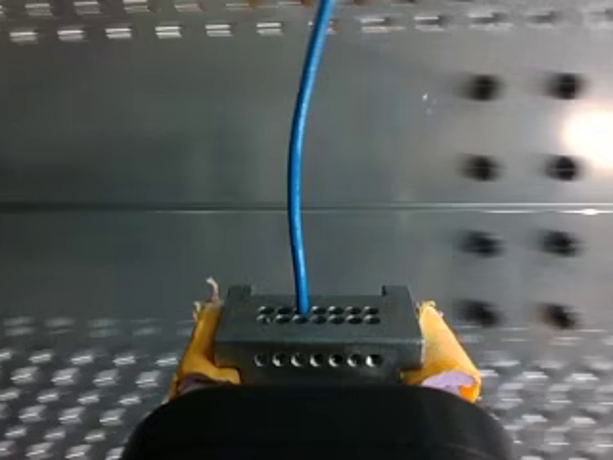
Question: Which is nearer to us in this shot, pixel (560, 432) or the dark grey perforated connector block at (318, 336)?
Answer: dark grey perforated connector block at (318, 336)

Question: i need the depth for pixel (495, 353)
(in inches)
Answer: 9.5

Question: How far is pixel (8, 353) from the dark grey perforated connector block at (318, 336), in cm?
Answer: 21.3

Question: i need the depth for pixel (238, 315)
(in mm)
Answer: 119

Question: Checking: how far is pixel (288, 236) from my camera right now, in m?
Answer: 0.240

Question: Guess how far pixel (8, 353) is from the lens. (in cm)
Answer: 26.7

